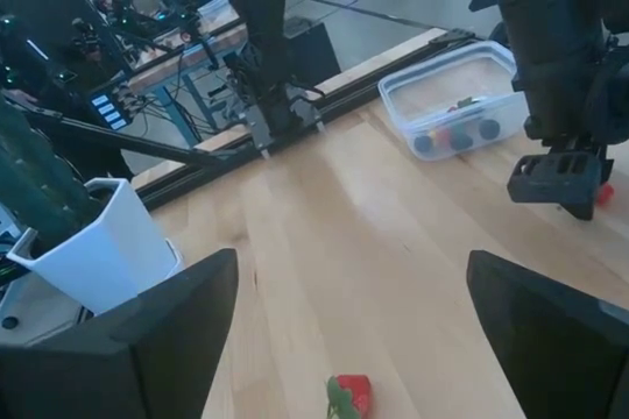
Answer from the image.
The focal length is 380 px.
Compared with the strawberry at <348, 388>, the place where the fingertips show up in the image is higher.
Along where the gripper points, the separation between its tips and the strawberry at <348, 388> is 114mm.
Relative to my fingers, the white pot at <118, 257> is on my left.
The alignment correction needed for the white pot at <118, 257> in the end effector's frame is 232mm to the left and 136mm down.
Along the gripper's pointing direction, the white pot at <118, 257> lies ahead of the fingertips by 260mm.
